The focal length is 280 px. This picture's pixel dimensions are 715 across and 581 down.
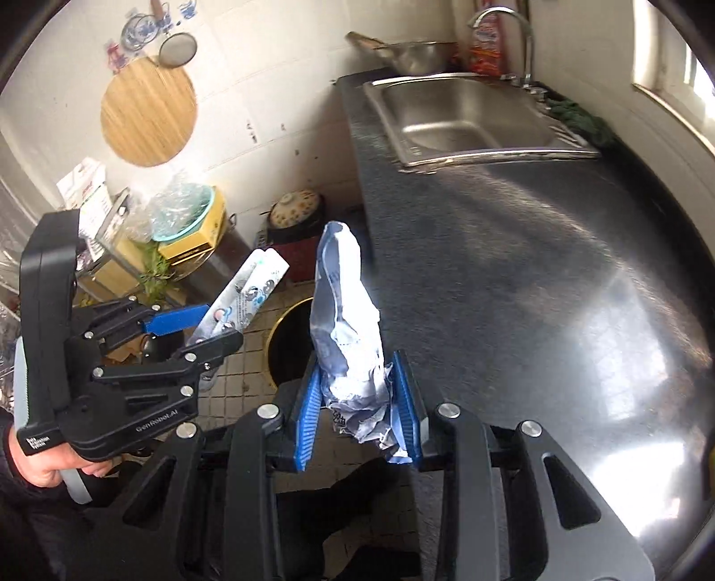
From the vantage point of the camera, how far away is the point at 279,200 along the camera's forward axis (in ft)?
3.532

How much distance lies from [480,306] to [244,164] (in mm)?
1099

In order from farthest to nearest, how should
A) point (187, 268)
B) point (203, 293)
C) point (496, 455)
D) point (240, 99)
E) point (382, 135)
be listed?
point (203, 293), point (187, 268), point (240, 99), point (382, 135), point (496, 455)

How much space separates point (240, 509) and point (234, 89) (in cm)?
108.9

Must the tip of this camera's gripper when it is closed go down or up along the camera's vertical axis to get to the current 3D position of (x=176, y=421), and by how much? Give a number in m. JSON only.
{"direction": "down", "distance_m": 0.027}

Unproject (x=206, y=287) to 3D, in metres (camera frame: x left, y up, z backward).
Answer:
(0.657, 0.024, -1.048)

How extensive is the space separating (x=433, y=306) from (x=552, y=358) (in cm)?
12.4

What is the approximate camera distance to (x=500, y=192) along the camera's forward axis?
0.300 meters

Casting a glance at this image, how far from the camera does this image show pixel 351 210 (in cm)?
116.5

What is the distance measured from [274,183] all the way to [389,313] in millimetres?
1047

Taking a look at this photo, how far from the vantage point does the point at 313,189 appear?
1134 mm

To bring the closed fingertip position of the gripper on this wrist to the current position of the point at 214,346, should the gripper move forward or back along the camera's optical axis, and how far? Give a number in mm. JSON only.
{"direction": "forward", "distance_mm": 29}

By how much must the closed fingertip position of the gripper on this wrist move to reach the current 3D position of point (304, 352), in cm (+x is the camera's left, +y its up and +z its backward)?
(14.5, -11.8, -56.1)

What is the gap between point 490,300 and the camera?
0.235 m

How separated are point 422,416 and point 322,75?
3.336 feet

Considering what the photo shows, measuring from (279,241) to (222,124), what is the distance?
54.0 cm

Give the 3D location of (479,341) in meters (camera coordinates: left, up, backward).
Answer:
(-0.103, -0.042, -0.220)

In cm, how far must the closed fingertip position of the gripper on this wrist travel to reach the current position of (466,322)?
13.9

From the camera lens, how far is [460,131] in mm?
654

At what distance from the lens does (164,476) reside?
0.150 ft

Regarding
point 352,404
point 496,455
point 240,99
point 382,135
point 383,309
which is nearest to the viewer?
point 496,455

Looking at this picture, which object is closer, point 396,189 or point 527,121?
point 396,189

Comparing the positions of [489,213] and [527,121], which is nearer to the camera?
[489,213]

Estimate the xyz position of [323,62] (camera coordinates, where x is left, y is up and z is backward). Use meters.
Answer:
(0.120, 0.771, -0.670)

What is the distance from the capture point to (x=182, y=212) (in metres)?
0.796

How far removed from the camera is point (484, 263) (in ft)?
0.839

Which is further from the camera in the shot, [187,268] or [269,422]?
[187,268]
